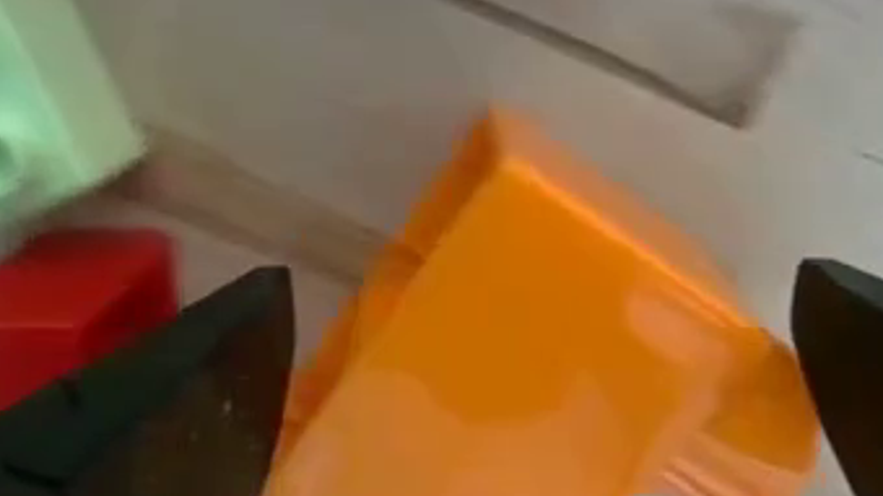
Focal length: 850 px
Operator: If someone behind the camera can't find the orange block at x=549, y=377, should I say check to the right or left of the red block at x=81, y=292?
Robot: Right
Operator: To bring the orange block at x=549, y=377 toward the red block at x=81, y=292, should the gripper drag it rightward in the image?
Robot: No
